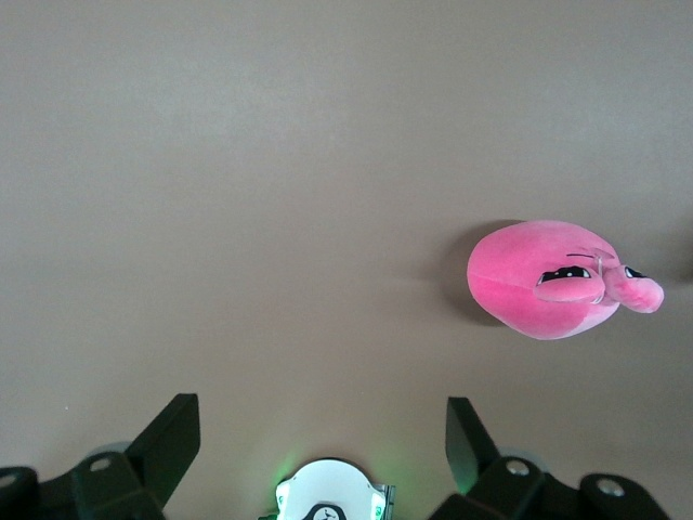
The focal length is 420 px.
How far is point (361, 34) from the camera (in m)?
0.532
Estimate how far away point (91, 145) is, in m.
0.590
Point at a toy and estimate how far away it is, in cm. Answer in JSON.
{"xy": [547, 276], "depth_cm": 43.4}
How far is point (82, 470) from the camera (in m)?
0.103
